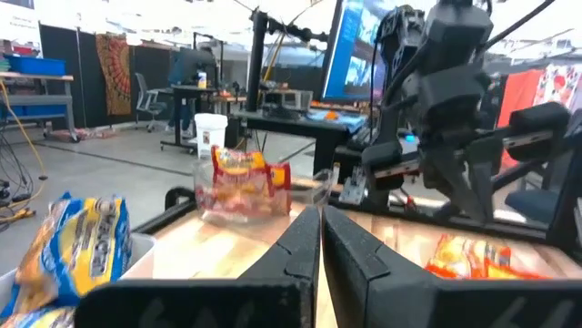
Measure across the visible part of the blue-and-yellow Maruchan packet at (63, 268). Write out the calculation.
True size ≈ 11.0 cm
Opposite edges: (52, 204), (70, 304)
Apparent size = sqrt((70 - 52)^2 + (304 - 204)^2) = 102 px
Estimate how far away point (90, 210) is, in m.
0.32
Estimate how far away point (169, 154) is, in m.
4.37
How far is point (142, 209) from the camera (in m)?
2.59
